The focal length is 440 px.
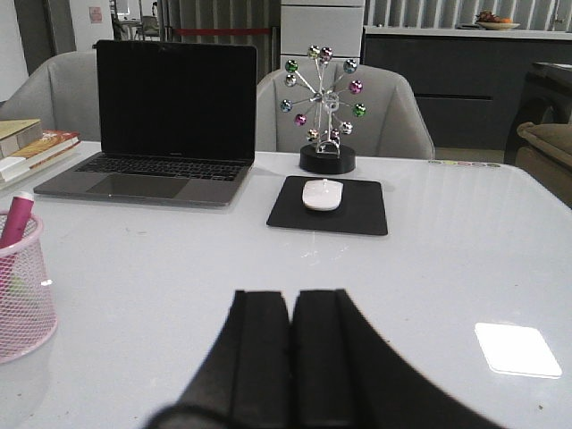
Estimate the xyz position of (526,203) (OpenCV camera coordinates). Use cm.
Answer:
(37.8, -0.1, 68.8)

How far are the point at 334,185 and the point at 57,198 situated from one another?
417 millimetres

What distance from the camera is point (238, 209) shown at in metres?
0.645

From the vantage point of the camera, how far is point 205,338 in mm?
392

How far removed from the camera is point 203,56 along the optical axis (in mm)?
783

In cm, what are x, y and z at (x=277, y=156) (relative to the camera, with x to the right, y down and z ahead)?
(-1.1, -9.5, 88.5)

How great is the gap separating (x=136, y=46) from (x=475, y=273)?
2.189 feet

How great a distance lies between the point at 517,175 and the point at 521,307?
43.5cm

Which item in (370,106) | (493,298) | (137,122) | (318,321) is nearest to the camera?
(318,321)

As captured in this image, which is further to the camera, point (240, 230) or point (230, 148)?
point (230, 148)

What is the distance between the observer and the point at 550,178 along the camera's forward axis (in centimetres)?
136.1

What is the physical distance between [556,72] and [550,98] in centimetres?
10.8

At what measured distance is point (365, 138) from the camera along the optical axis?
1.016 meters

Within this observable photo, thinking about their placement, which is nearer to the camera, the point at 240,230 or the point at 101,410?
the point at 101,410

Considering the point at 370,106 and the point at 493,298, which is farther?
the point at 370,106

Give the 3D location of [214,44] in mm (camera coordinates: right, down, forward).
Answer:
(-120, -281, 777)

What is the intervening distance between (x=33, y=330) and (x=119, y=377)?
0.290ft

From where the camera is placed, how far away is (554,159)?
1.353 metres

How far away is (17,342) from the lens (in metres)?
0.362

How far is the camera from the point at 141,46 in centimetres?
79.1

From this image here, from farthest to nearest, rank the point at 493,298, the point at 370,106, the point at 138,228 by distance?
the point at 370,106 > the point at 138,228 > the point at 493,298

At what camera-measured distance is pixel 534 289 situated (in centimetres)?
47.4

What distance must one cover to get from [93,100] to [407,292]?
41.38 inches
